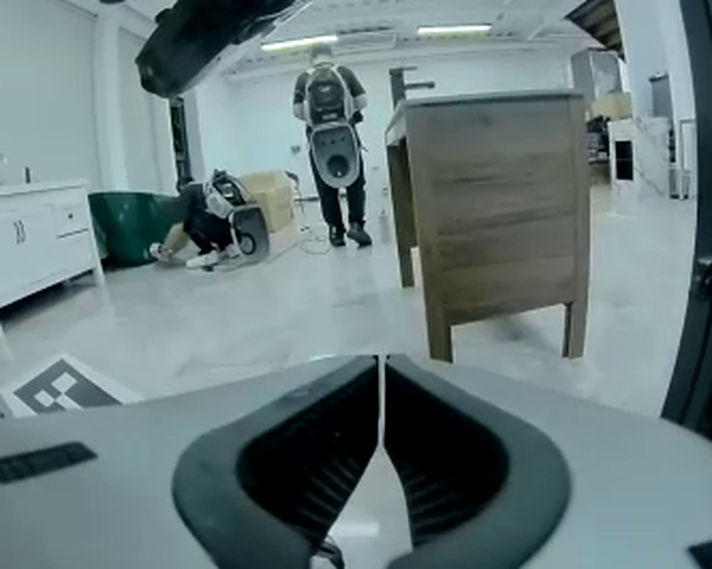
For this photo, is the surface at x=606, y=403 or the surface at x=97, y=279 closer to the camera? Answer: The surface at x=606, y=403.
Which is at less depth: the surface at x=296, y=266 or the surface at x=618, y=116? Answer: The surface at x=296, y=266.
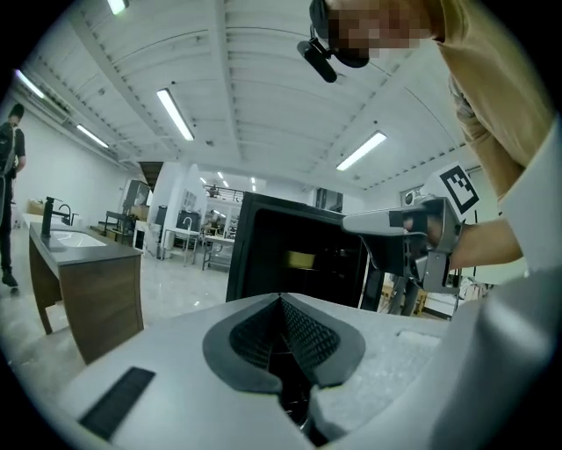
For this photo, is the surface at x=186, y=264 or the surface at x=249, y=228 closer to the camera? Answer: The surface at x=249, y=228.
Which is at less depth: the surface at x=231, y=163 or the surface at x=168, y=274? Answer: The surface at x=168, y=274.
